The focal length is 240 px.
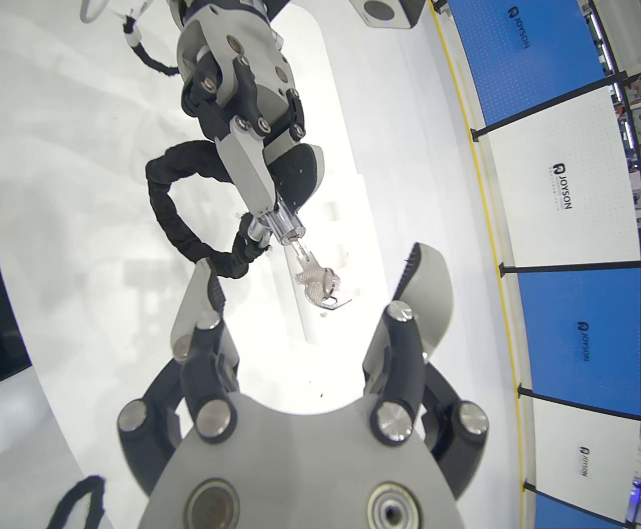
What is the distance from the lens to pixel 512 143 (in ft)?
7.153

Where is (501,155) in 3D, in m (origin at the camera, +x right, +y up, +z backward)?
(1.912, 0.974, -2.285)

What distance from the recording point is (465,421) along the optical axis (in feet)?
0.221

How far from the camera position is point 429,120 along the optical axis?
191.2 centimetres

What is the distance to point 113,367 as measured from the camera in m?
0.296

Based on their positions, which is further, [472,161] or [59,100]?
[472,161]

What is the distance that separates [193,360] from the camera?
0.242 ft

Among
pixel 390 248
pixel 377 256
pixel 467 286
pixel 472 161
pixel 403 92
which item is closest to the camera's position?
pixel 377 256

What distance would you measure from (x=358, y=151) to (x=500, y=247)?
2074 millimetres

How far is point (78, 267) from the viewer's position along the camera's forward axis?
28.5 centimetres

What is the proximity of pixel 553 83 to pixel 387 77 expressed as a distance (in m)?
1.466

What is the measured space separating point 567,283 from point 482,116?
1875 mm

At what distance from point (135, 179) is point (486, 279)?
273.8 cm

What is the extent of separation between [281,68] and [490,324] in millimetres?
2801

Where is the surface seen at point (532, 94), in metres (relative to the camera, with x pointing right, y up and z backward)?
(1.913, 1.353, -1.870)

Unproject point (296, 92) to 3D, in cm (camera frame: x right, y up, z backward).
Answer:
(-1.1, 11.3, -16.7)

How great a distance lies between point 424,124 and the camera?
1.867 m

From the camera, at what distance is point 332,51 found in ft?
4.523

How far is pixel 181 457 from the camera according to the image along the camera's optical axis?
5.2cm

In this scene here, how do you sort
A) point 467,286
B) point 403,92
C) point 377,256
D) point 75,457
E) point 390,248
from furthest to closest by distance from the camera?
1. point 467,286
2. point 403,92
3. point 390,248
4. point 377,256
5. point 75,457

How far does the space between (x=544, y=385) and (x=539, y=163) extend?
2427 mm

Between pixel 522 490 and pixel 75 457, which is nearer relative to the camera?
pixel 75 457

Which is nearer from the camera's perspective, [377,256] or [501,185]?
[377,256]
